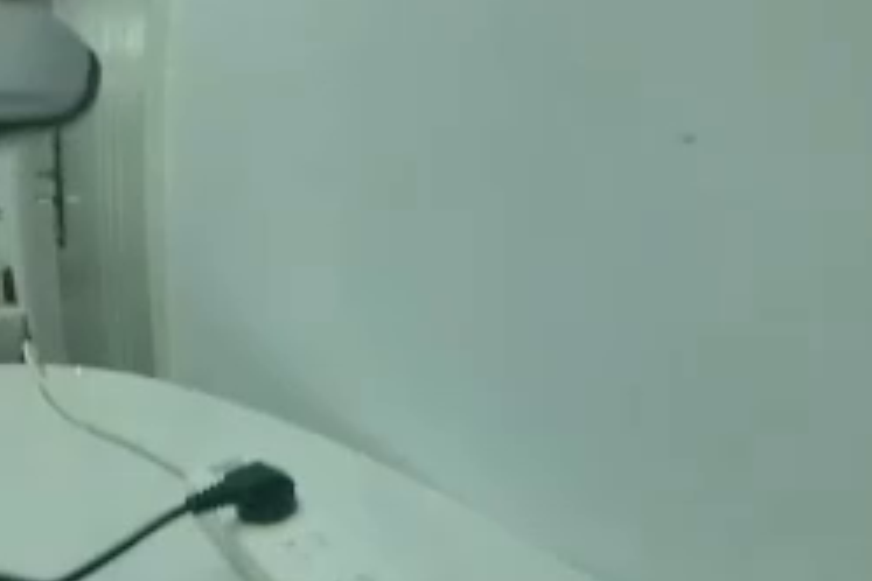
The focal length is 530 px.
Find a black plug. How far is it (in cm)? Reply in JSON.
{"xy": [264, 498], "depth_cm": 27.6}
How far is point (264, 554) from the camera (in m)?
0.26
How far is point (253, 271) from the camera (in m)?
0.49
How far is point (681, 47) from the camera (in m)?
0.20
